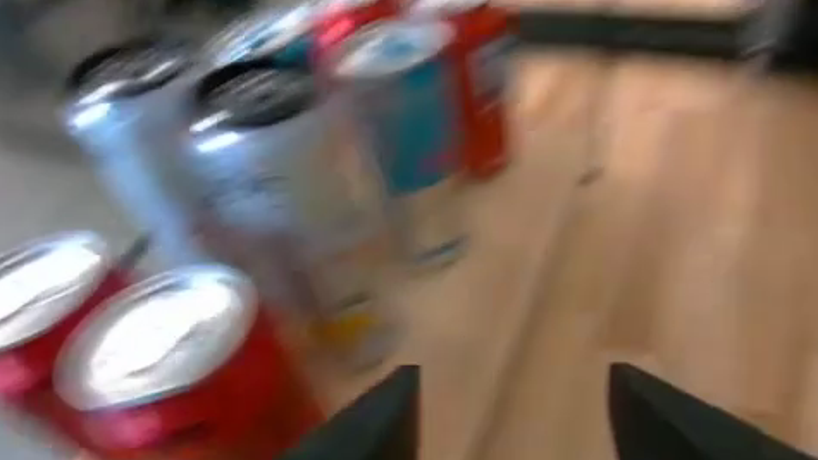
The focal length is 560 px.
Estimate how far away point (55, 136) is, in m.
2.200
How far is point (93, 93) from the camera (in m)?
0.219
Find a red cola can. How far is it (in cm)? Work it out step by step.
Pixel: (45, 281)
Edge pixels: (6, 403), (58, 235)
Size in the image = sqrt((58 - 6)**2 + (403 - 235)**2) = 176 px
Actual size ~ 6.2 cm
Depth = focal length * actual size / size in the image = 560 * 6.2 / 176 = 19.7 cm
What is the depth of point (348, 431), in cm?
7.6
